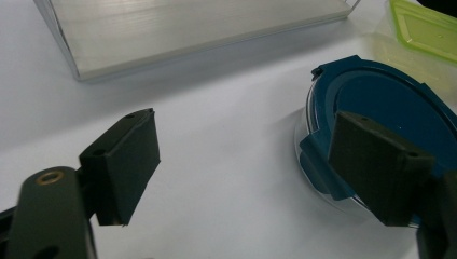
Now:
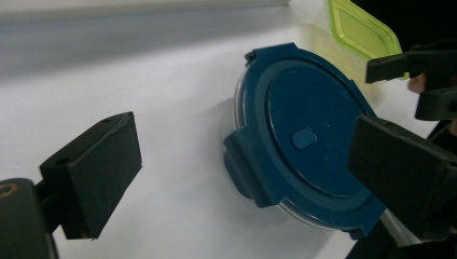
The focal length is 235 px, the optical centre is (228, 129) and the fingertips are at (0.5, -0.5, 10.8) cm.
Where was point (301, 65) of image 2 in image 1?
[366, 74]
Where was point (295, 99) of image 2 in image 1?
[363, 105]
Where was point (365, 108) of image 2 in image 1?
[443, 110]
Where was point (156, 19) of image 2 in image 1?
[230, 50]
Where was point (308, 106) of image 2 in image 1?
[377, 110]
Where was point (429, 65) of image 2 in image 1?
out of view
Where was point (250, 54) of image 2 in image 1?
[316, 69]
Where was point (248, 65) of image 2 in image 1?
[315, 79]
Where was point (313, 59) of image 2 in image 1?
[378, 68]
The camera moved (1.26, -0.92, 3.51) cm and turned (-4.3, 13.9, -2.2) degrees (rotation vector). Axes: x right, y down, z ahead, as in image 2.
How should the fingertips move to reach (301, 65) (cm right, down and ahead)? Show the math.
Same point in image 1: (366, 74)
Lens distortion: small
With the camera's turn undone = (366, 74) rotated by (4.3, -13.9, 2.2) degrees = (302, 66)
Disparity in x = 302 - 301 = 1 px, too small to triangulate
Estimated depth ≈ 19.6 cm
Right of the camera = (x - centre x) * depth / focal length = (301 - 228) * 19.6 / 235 = 6.1 cm
Down from the camera = (y - centre y) * depth / focal length = (65 - 129) * 19.6 / 235 = -5.3 cm
From the fingertips = (right, down, depth) - fingertips = (6.1, -5.3, 19.6) - (0.5, -0.5, 10.8) = (5.6, -4.8, 8.8) cm
Would closing now pinch that exact spot? no
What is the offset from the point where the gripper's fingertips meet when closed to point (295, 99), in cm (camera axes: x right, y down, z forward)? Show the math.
Same point in image 1: (363, 105)
Lens distortion: small
With the camera's turn undone = (363, 105) rotated by (4.3, -13.9, 2.2) degrees = (297, 94)
Disparity in y = 94 - 99 = -5 px, too small to triangulate
Estimated depth ≈ 17.4 cm
Right of the camera = (x - centre x) * depth / focal length = (295 - 228) * 17.4 / 235 = 5.0 cm
Down from the camera = (y - centre y) * depth / focal length = (99 - 129) * 17.4 / 235 = -2.2 cm
From the fingertips = (right, down, depth) - fingertips = (5.0, -2.2, 17.4) - (0.5, -0.5, 10.8) = (4.5, -1.7, 6.6) cm
Would closing now pinch that exact spot? no
